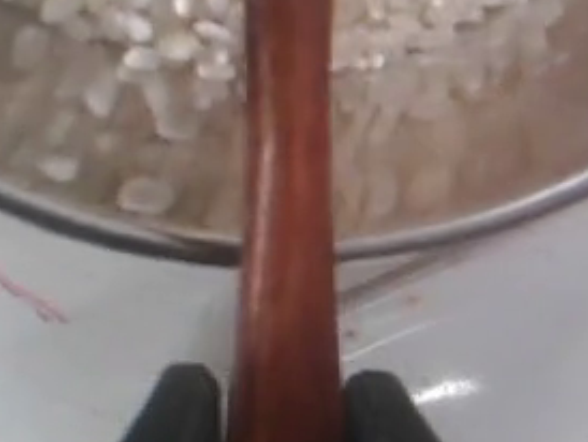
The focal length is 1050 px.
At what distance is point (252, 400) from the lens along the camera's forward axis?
9.7 centimetres

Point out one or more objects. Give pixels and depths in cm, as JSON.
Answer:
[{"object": "dark reddish-brown wooden spoon", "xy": [286, 67], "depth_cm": 9.5}]

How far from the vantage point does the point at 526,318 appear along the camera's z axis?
221 millimetres

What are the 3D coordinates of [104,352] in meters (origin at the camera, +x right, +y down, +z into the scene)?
(-0.034, 0.024, 0.189)

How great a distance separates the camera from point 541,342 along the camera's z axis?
22.5 centimetres

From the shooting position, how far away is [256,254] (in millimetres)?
96

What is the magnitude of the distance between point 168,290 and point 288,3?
0.100 metres

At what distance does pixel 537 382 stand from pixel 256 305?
0.485 feet

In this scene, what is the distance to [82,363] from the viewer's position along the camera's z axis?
189mm

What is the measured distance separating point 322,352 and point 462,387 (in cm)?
13.1

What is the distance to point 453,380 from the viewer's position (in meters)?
0.222

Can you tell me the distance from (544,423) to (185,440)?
0.154m

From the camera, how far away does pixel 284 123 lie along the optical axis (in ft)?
0.312

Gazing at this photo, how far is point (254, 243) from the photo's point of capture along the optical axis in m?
0.096

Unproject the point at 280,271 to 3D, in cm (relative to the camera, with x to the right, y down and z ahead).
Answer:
(-0.1, 0.5, 9.6)
